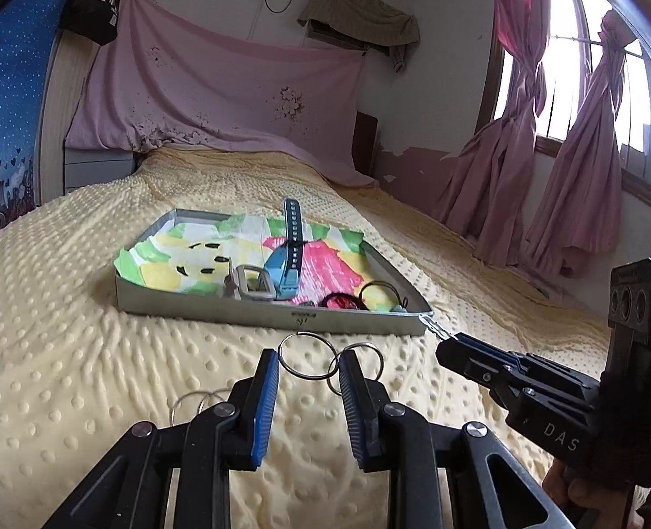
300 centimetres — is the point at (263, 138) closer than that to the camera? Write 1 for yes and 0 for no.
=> 1
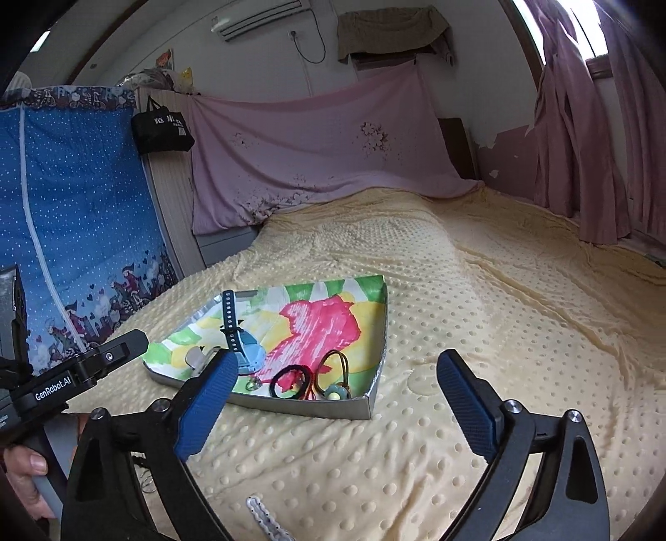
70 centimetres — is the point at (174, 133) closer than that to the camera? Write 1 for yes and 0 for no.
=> 0
